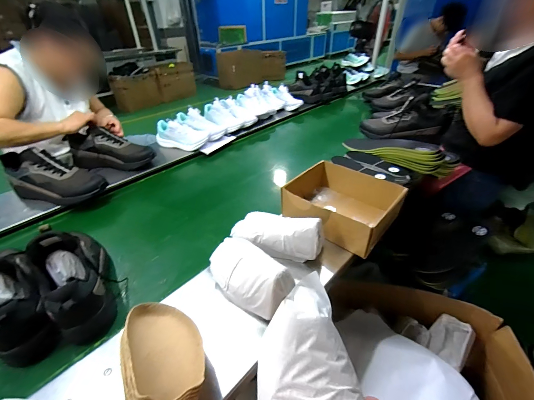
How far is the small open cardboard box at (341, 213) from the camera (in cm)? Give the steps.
Edges: (290, 180), (388, 229)
Real size across the view: about 30.6 cm
Size in the image = sqrt((388 - 290)^2 + (229 - 180)^2) = 110 px
Focal length: about 260 px
Distance = focal length * real size / size in the image = 260 * 30.6 / 110 = 72.3 cm
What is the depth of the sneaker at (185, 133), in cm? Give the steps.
Edges: (156, 131), (207, 140)
Real size across the view: about 23.0 cm
Size in the image = sqrt((207 - 156)^2 + (140 - 131)^2) = 52 px
Distance = focal length * real size / size in the image = 260 * 23.0 / 52 = 115.0 cm
